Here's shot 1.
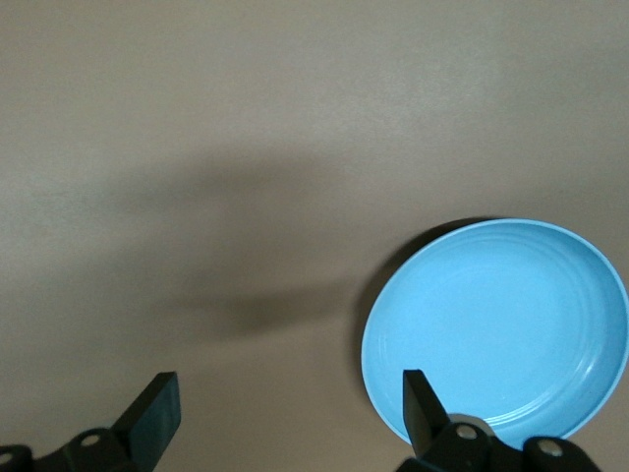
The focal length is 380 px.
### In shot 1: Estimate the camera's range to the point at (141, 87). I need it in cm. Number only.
25.3

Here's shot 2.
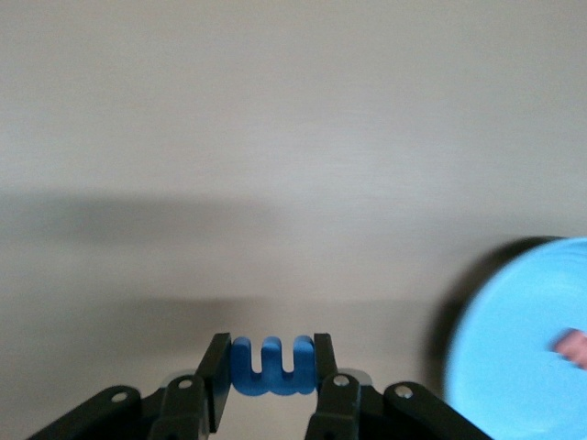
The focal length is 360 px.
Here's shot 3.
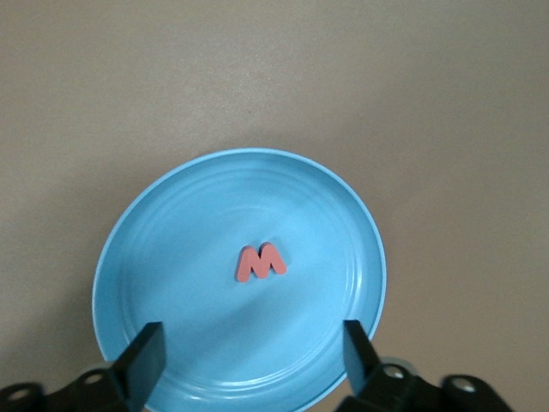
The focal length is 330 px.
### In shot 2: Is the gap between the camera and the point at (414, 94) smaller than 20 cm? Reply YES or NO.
NO

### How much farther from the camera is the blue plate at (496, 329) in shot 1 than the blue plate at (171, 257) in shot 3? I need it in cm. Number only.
7.1

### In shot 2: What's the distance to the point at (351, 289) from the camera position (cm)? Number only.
24.9

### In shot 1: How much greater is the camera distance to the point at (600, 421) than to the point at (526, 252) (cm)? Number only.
4.3

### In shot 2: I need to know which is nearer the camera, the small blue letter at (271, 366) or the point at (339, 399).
point at (339, 399)

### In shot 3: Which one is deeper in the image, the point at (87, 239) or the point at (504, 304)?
point at (504, 304)

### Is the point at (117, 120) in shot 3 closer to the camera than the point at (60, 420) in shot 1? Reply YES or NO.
YES

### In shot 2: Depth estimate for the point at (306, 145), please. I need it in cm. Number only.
23.8

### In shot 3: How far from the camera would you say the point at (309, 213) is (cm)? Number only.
24.1

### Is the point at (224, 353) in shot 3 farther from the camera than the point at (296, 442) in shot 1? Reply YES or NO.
NO

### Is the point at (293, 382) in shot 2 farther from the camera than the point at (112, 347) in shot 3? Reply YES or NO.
NO

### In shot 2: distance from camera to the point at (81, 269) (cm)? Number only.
22.3

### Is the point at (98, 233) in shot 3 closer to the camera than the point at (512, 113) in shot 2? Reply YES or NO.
YES

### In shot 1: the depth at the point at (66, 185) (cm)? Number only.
26.8

